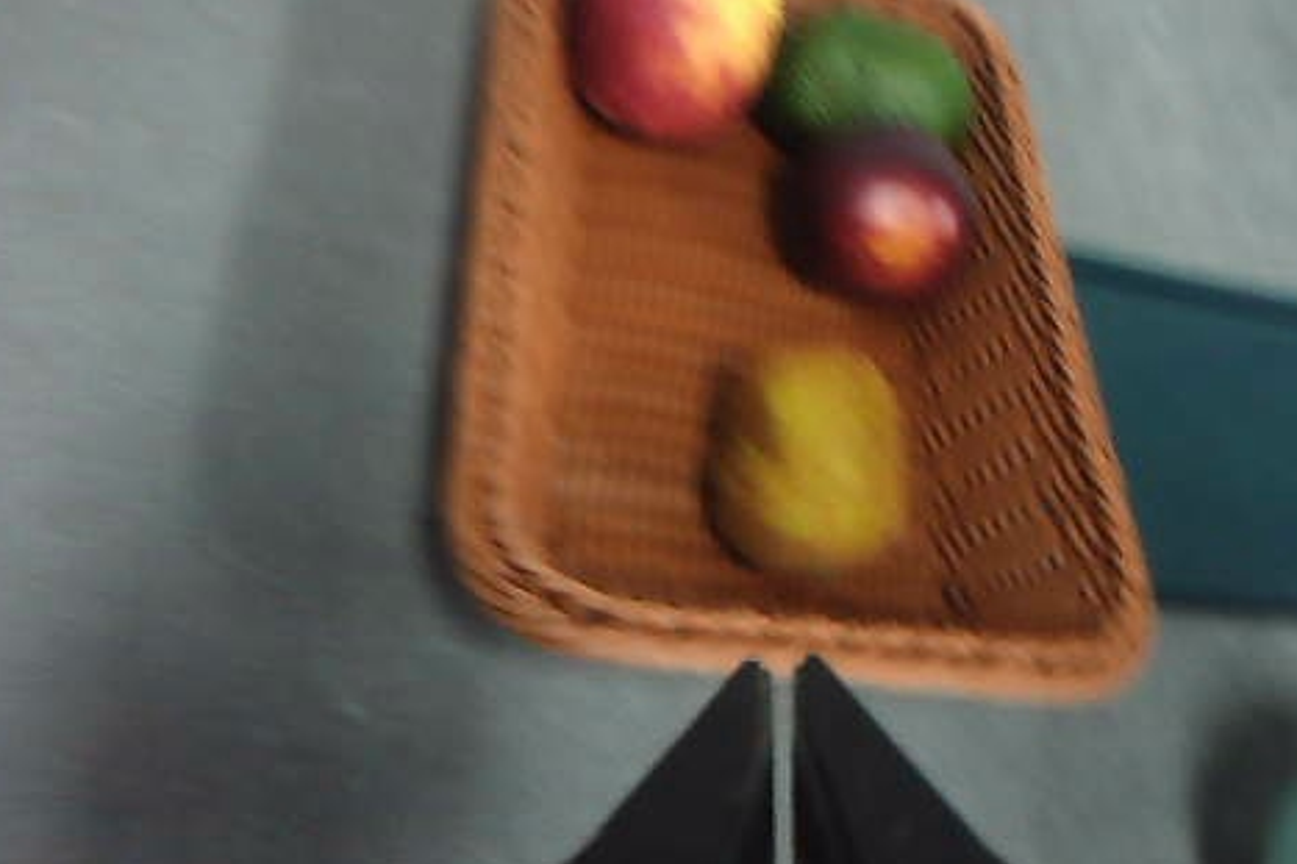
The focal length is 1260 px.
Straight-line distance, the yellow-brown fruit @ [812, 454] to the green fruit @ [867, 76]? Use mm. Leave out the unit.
165
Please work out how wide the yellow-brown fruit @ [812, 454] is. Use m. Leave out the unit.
0.057
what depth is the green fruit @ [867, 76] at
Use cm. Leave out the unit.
44.4
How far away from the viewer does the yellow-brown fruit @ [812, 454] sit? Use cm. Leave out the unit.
34.2
